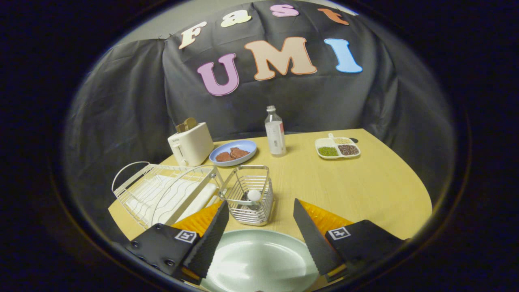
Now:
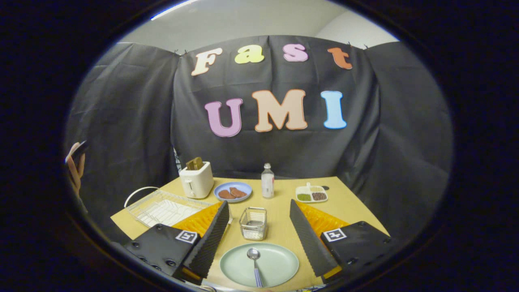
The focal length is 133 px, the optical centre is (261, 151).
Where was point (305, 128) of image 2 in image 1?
[315, 73]
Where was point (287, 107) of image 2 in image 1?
[288, 53]
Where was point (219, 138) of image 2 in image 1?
[217, 98]
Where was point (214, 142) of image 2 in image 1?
[213, 104]
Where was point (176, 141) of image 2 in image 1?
[174, 112]
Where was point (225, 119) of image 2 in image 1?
[220, 77]
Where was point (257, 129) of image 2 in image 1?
[257, 78]
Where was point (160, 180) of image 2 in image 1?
[160, 156]
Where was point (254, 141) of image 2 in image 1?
[257, 93]
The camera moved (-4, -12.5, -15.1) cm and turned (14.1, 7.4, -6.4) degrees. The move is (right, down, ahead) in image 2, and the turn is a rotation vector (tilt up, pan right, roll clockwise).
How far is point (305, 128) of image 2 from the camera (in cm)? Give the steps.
In image 1: (315, 73)
Lens distortion: too large to triangulate
Depth ≈ 83.9 cm
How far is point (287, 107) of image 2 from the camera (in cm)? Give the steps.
In image 1: (288, 53)
Lens distortion: too large to triangulate
Depth ≈ 82.8 cm
